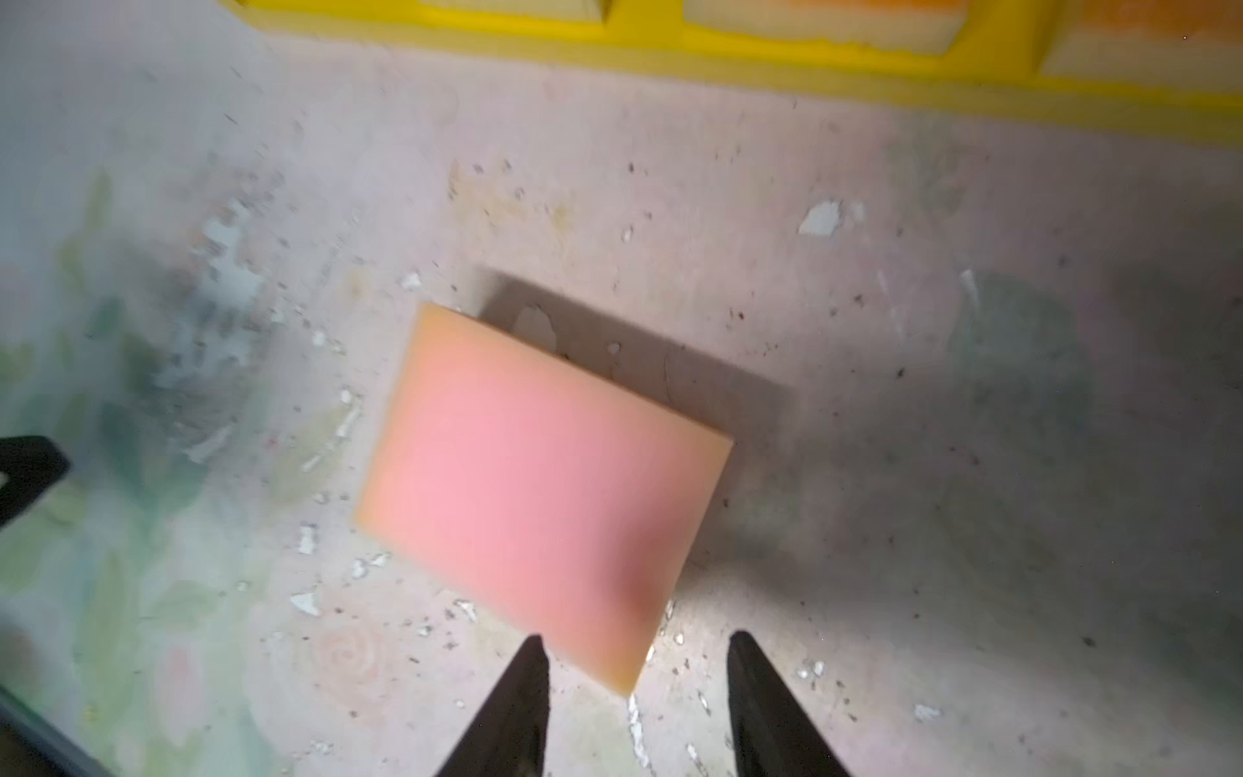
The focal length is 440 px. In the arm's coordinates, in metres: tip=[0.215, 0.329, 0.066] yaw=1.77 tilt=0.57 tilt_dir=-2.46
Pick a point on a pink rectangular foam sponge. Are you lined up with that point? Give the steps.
Pink rectangular foam sponge: pixel (541, 484)
Spot straight below the gripper: (648, 619)
Error right in the image ≈ -0.029 m
Error up in the image ≈ 0.031 m
Image right, in the arm's axes = (cos(yaw), sin(yaw)) = (cos(1.77), sin(1.77)) = (-0.198, 0.980)
Image up, in the arm's axes = (-sin(yaw), cos(yaw)) = (-0.980, -0.198)
Move = error right · image right + error up · image up = -0.029 · (-0.198, 0.980) + 0.031 · (-0.980, -0.198) = (-0.025, -0.035) m
Goal = tip + move = (0.215, 0.329) + (-0.025, -0.035) = (0.190, 0.294) m
Distance to move = √((-0.025)² + (-0.035)²) = 0.043 m
Lined up (within 0.02 m)? 0.043 ≥ 0.02, so no
